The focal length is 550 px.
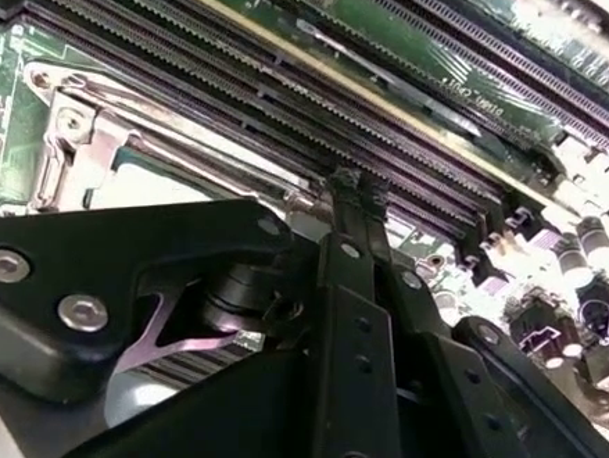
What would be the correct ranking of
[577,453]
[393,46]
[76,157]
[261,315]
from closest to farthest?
[577,453] < [261,315] < [393,46] < [76,157]

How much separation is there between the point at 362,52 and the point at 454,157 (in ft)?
0.12

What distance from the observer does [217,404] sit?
7.2 cm

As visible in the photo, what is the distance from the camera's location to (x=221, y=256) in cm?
10.0

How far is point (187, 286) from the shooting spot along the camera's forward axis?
105 millimetres

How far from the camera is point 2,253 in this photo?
0.07m

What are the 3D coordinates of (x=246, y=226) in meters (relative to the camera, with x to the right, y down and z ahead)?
(-0.012, 0.000, 0.110)

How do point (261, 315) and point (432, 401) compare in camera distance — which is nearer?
point (432, 401)

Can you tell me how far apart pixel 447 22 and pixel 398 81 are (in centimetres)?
2.1

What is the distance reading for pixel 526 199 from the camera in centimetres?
14.4

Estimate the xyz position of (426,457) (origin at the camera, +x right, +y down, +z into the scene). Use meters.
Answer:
(0.018, 0.034, 0.080)

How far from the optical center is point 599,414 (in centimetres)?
17.5

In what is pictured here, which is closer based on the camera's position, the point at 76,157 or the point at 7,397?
the point at 7,397

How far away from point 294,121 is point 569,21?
0.224 ft

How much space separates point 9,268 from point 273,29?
3.27 inches

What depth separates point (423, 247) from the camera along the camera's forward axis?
0.17 m

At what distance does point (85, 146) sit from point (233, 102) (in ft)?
0.15

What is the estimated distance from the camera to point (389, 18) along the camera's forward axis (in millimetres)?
129

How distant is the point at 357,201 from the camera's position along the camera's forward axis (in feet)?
0.49

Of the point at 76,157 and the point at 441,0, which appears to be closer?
the point at 441,0

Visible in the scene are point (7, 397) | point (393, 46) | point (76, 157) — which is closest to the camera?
point (7, 397)

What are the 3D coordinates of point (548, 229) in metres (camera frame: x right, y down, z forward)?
(0.061, 0.000, 0.138)

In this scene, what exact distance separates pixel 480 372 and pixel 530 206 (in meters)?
0.07
